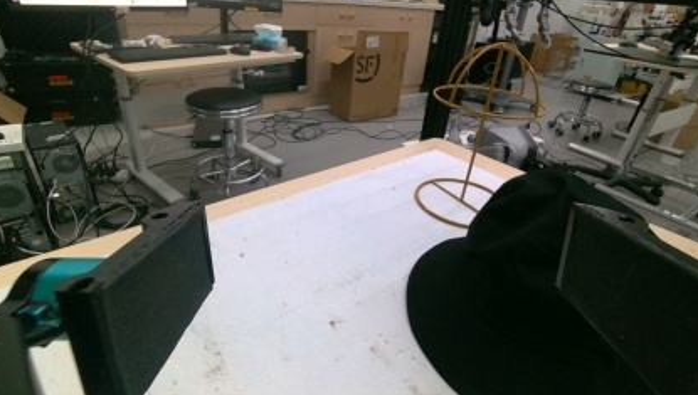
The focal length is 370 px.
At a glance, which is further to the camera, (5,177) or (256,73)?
(256,73)

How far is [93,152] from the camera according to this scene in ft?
6.68

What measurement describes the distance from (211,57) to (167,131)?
1130 millimetres

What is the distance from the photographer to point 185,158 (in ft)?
6.92

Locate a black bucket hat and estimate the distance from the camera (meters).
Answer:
(515, 305), 0.333 meters

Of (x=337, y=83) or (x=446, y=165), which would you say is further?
(x=337, y=83)

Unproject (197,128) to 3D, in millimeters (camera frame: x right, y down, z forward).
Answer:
(-1007, -459, 2420)

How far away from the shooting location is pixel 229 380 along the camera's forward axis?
321mm

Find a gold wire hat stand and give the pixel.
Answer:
[471,167]

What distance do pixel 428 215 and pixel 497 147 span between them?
65.89 inches

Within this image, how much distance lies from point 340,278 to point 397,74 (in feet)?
9.30

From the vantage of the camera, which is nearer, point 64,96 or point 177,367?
point 177,367

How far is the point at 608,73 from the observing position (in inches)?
132.45

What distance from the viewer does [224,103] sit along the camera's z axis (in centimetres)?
152.1

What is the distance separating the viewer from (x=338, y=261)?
18.51 inches

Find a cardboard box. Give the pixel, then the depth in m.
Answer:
[370,71], 2.851 m

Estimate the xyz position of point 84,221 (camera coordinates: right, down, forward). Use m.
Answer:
(-1.122, 0.100, 1.538)

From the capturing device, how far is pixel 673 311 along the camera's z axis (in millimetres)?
62

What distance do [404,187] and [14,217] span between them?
141.0cm

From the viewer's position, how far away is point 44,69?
229.7cm
